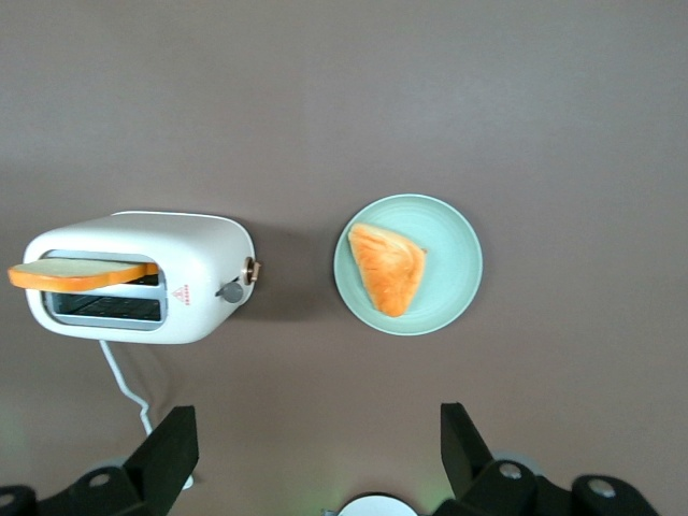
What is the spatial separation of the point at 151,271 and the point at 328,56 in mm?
344

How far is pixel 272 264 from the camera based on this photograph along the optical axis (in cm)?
60.0

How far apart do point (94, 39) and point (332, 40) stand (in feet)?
1.06

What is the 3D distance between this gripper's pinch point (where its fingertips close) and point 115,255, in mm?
389

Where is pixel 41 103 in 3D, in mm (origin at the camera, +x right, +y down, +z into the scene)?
(-433, -219, 578)

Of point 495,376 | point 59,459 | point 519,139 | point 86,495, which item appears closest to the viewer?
point 86,495

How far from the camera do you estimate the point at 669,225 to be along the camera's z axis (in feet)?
1.78

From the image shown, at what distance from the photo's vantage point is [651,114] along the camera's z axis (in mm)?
515

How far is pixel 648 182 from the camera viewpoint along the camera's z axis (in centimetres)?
53.3

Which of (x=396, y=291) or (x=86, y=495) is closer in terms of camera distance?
(x=86, y=495)

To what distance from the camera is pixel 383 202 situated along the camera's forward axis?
0.56 m

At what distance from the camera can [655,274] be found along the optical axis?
55.7 cm

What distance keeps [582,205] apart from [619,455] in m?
0.39

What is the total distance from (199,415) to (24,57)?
57.8 cm

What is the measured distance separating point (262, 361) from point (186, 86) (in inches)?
16.09

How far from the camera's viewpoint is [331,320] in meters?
0.61

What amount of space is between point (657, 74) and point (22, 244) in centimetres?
91.1

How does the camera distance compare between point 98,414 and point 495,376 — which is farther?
point 98,414

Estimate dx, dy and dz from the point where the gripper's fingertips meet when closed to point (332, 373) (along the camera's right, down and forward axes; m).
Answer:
(-0.015, 0.121, 0.475)

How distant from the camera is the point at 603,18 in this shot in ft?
1.63

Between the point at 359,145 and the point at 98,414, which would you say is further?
the point at 98,414

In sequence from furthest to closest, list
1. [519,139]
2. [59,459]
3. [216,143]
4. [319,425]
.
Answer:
[59,459], [319,425], [216,143], [519,139]

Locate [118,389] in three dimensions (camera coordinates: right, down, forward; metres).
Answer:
(-0.375, 0.214, 0.669)

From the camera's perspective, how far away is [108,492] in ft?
0.29

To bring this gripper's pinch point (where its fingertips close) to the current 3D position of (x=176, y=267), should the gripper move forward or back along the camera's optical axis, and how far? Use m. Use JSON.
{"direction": "forward", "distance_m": 0.287}

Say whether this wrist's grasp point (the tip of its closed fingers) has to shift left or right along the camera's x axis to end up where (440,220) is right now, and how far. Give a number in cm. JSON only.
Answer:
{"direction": "right", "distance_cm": 13.3}

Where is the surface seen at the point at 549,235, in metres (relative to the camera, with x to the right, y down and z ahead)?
(0.272, -0.031, 0.558)
